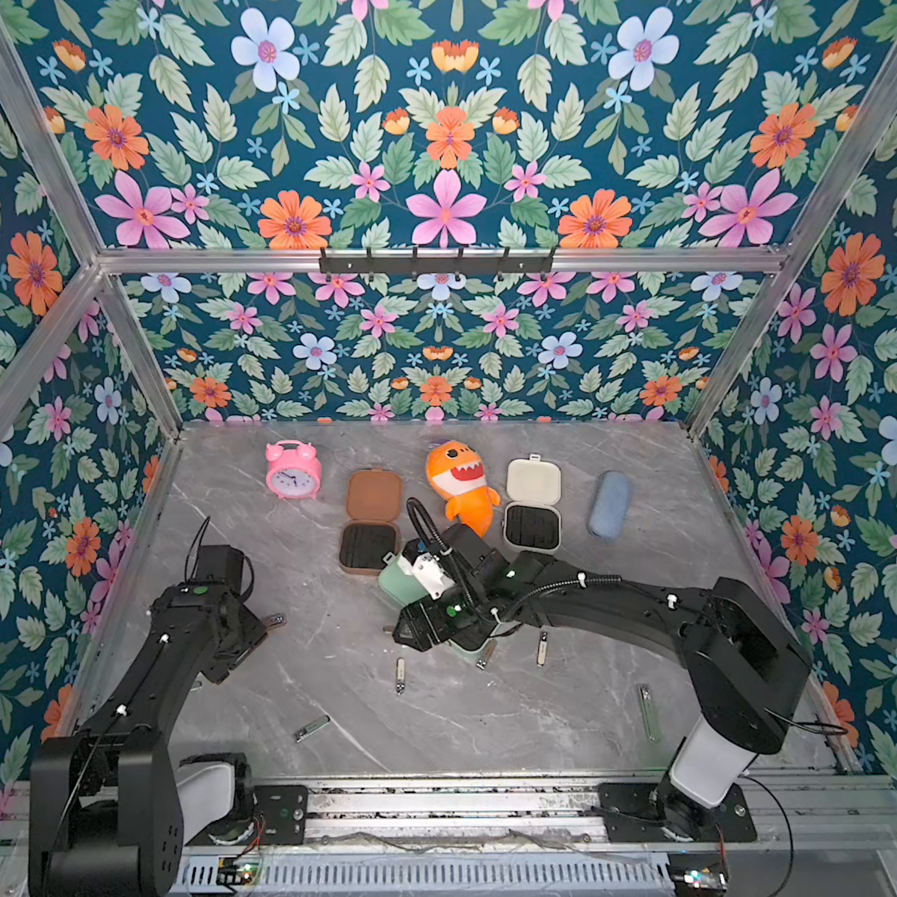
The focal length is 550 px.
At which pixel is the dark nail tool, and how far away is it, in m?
(316, 723), 0.833 m
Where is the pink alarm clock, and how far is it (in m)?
(294, 469), 1.044 m
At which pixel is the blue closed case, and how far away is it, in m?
(614, 490), 1.092 m
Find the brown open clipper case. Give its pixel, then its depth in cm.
(369, 535), 103.4 cm
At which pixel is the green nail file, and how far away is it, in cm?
(649, 719), 82.9 cm
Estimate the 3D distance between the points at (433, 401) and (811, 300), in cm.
70.0
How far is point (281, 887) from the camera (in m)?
0.70
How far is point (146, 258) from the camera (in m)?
0.95
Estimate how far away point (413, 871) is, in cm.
71.4
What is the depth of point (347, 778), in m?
0.80
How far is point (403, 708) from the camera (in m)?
0.85
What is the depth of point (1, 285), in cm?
76.1
